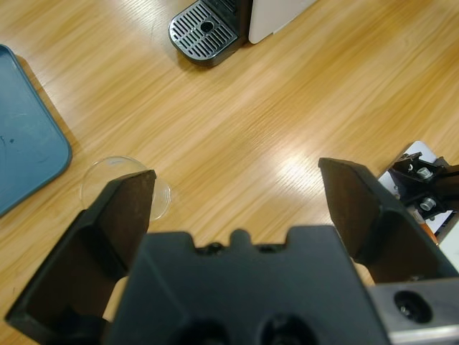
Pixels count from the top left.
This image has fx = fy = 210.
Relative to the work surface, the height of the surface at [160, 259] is 24.3 centimetres.
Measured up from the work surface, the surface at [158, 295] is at 24.9 centimetres.
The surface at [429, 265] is 23.9 centimetres above the work surface.
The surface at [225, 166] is 0.0 centimetres above the work surface.
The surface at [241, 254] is 24.3 centimetres above the work surface.
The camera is 29.7 centimetres above the work surface.
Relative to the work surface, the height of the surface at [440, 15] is 0.0 centimetres.
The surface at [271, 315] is 25.4 centimetres above the work surface.
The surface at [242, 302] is 25.2 centimetres above the work surface.
